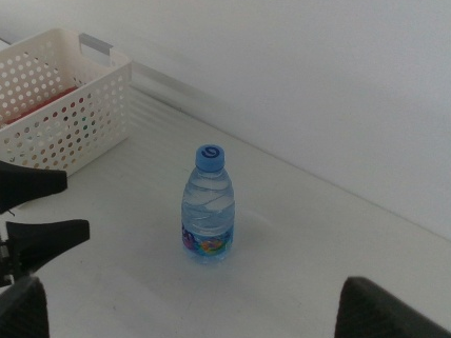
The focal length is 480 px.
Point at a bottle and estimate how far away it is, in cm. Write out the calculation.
Pixel: (207, 207)
Edge pixels: (182, 203), (234, 203)
Apparent size = 234 - 182 = 52 px
Real size ≈ 5.9 cm
Distance = focal length · real size / apparent size = 480 · 5.9 / 52 = 54.5 cm
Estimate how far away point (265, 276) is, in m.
0.62
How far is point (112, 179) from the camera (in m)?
0.75
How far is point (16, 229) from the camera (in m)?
0.40
